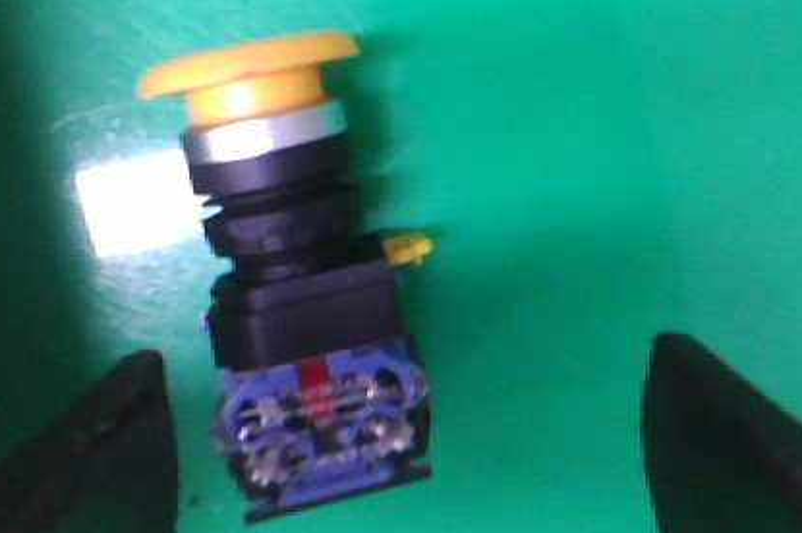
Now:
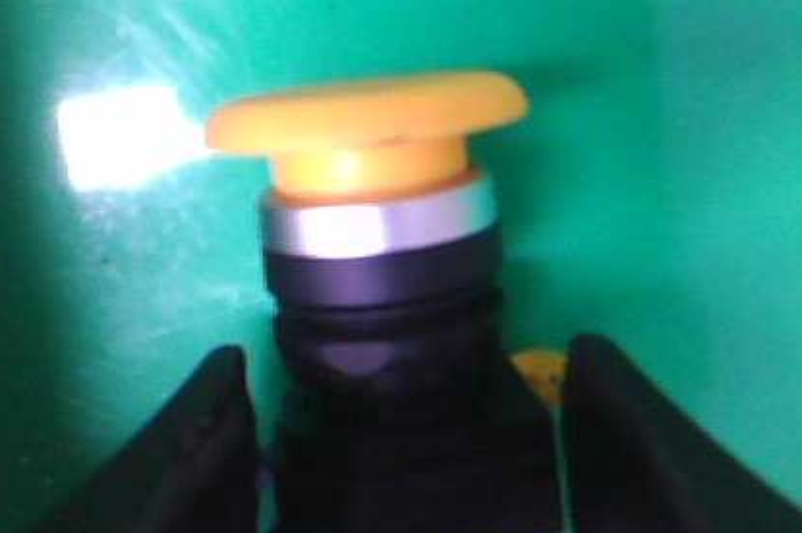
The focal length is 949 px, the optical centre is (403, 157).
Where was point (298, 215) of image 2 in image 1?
[207, 135]
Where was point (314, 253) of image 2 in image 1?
[218, 160]
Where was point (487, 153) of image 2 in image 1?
[355, 103]
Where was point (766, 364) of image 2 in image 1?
[576, 245]
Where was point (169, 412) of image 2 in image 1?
on the gripper
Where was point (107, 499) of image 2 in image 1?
on the gripper
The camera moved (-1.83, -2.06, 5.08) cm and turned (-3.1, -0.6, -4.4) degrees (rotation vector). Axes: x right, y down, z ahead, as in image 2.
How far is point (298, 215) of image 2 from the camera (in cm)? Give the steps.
In image 1: (207, 135)
Lens distortion: small
With the camera's turn undone = (207, 135) rotated by (3.1, 0.6, 4.4) degrees = (221, 69)
Shift in y = 69 - 215 = -146 px
Pixels from centre = 69 - 157 = -88 px
Depth = (focal length · move down - pixels from centre · move ahead) / shift = (949 · (-2.06) - (-88) · 5.08) / (-146) = (-1954.94 - (-447.04)) / (-146) = -1507.9 / (-146) = 10.3 cm
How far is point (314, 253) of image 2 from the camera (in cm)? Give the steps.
In image 1: (218, 160)
Lens distortion: small
With the camera's turn undone = (218, 160) rotated by (3.1, 0.6, 4.4) degrees = (230, 95)
Shift in y = 95 - 253 = -158 px
Pixels from centre = 95 - 157 = -62 px
Depth = (focal length · move down - pixels from centre · move ahead) / shift = (949 · (-2.06) - (-62) · 5.08) / (-158) = (-1954.94 - (-314.96)) / (-158) = -1639.98 / (-158) = 10.4 cm
